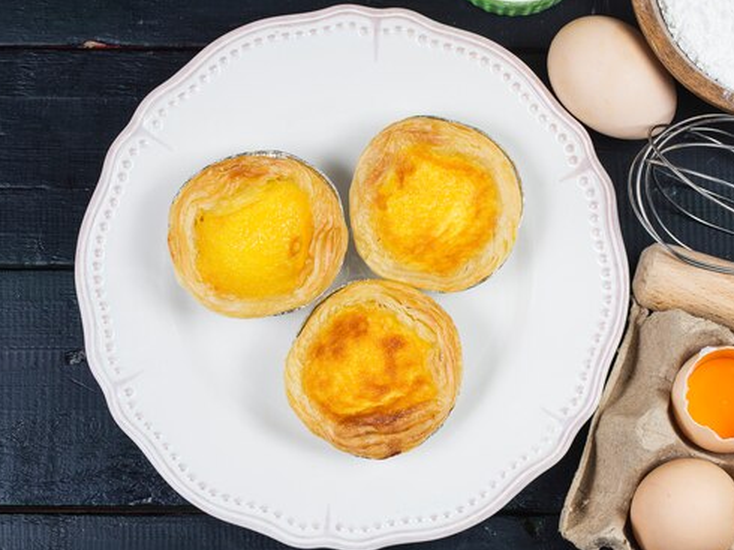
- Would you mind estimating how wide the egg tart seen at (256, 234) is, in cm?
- 7.0 centimeters
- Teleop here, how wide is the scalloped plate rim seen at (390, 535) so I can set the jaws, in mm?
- 227 millimeters
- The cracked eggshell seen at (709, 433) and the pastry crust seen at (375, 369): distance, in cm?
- 13.5 centimeters
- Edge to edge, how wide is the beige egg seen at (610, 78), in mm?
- 42 millimeters
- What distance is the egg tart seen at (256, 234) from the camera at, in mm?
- 565 millimeters
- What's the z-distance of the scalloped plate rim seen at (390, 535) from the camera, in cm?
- 60.2 centimeters
